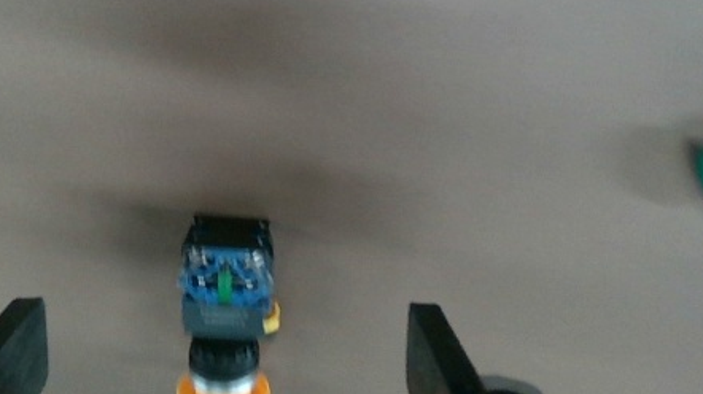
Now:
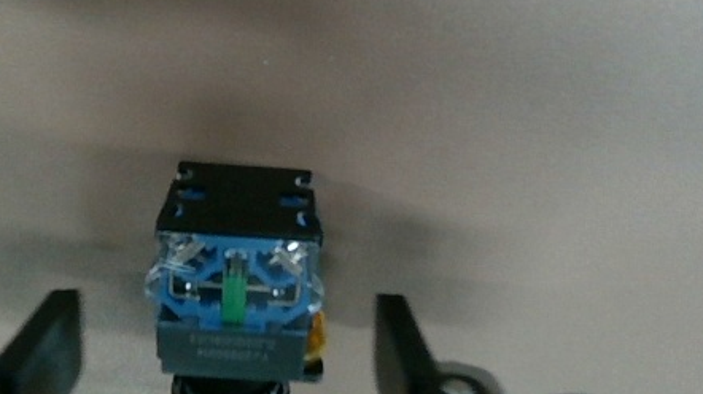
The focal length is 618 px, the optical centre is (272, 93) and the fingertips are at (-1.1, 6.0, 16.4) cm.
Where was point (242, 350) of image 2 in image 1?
[230, 320]
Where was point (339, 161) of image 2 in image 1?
[285, 213]
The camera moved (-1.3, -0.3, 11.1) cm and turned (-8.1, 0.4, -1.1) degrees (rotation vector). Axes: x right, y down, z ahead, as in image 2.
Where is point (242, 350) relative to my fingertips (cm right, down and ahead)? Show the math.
In image 1: (230, 320)
Lens distortion: small
Without the rotation = (230, 320) rotated by (8.1, -0.4, 1.1) degrees = (224, 224)
Disparity in y = 224 - 350 = -126 px
Pixels from centre = 224 - 93 = 131 px
Depth = (focal length × move down - pixels from centre × move ahead) / disparity = (618 × (-0.3) - 131 × 11.1) / (-126) = (-185.4 - 1454.1) / (-126) = -1639.5 / (-126) = 13.0 cm
Right of the camera = (x - centre x) × depth / focal length = (242 - 272) × 13.0 / 618 = -0.6 cm
Down from the camera = (y - centre y) × depth / focal length = (350 - 93) × 13.0 / 618 = 5.4 cm
Offset = (right, down, depth) - fingertips = (-0.6, 5.4, 13.0) - (-1.1, 6.0, 16.4) = (0.5, -0.6, -3.4) cm
Between the fingers? maybe
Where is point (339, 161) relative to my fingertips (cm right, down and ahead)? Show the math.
In image 1: (285, 213)
Lens distortion: small
Without the rotation = (285, 213) rotated by (8.1, -0.4, 1.1) degrees = (279, 124)
Disparity in x = 279 - 339 = -60 px
Pixels from centre = 279 - 272 = 7 px
Depth = (focal length × move right - pixels from centre × move ahead) / disparity = (618 × (-1.3) - 7 × 11.1) / (-60) = (-803.4 - 77.7) / (-60) = -881.1 / (-60) = 14.7 cm
Right of the camera = (x - centre x) × depth / focal length = (339 - 272) × 14.7 / 618 = 1.6 cm
Down from the camera = (y - centre y) × depth / focal length = (161 - 93) × 14.7 / 618 = 1.6 cm
Offset = (right, down, depth) - fingertips = (1.6, 1.6, 14.7) - (-1.1, 6.0, 16.4) = (2.7, -4.4, -1.7) cm
Between the fingers? no
